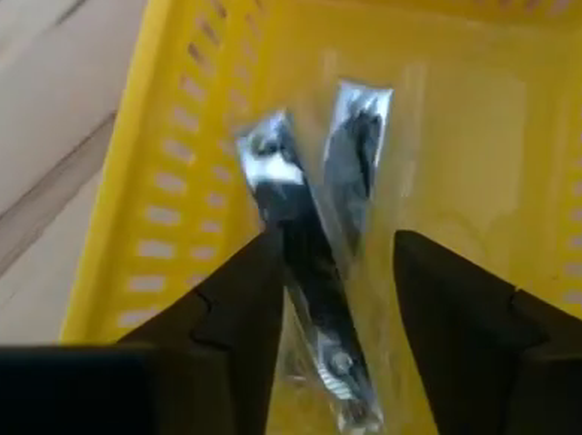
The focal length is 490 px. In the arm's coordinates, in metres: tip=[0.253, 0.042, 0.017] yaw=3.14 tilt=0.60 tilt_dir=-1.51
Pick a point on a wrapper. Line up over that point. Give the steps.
Wrapper: pixel (330, 361)
Spot straight below the gripper: (341, 256)
Offset right in the picture ≈ -0.003 m
Offset up in the picture ≈ -0.024 m
Picture right, in the arm's axes = (cos(yaw), sin(yaw)) = (cos(3.14), sin(3.14)) = (-1.000, 0.002)
Picture up, in the arm's axes = (-sin(yaw), cos(yaw)) = (-0.002, -1.000)
Move = offset right * picture right + offset up * picture up = -0.003 * (-1.000, 0.002) + (-0.024) * (-0.002, -1.000) = (0.003, 0.024) m
Goal = tip + move = (0.253, 0.042) + (0.003, 0.024) = (0.256, 0.066) m
Length of the move = sqrt(0.003^2 + 0.024^2) = 0.024 m
Lined up before moving (within 0.02 m)? 0.024 >= 0.02, so no
